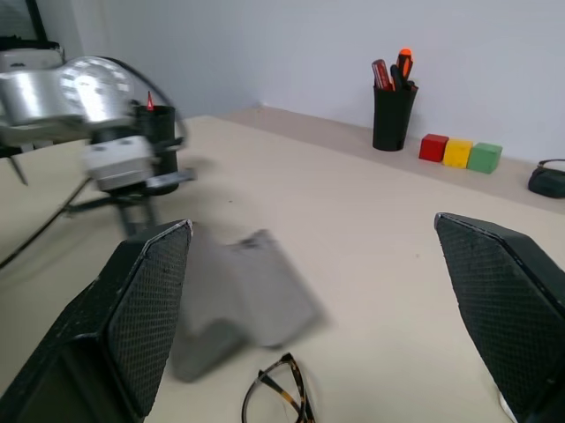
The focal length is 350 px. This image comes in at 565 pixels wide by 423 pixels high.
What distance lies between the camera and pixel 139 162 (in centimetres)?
29.1

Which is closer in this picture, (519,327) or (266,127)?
(519,327)

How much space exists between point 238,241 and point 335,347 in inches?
6.77

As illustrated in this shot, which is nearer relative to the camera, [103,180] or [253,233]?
[103,180]

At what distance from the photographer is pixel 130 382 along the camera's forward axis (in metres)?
0.062

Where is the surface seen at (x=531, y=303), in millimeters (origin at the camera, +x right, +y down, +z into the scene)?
(46, 17, 63)

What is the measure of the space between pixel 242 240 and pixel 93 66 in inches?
8.83

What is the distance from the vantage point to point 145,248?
0.073 metres

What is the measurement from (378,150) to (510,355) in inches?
25.89

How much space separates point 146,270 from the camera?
0.070 m

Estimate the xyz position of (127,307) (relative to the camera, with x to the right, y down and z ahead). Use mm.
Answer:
(-28, 17, 62)

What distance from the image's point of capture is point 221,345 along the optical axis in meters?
0.260

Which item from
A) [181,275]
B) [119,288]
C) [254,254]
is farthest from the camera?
[254,254]

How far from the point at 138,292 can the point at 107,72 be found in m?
0.303

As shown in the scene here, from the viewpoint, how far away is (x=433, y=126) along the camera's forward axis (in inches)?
28.20

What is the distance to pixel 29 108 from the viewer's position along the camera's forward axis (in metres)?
0.273

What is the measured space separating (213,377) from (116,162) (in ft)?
0.606

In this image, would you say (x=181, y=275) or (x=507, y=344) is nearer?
(x=507, y=344)

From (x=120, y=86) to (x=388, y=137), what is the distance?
0.514m

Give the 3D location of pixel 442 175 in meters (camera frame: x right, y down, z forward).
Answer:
(0.273, -0.059, 0.582)

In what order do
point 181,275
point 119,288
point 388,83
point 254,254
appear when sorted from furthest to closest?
point 388,83 → point 254,254 → point 181,275 → point 119,288

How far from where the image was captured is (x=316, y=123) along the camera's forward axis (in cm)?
85.0

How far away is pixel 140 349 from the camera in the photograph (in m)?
0.066
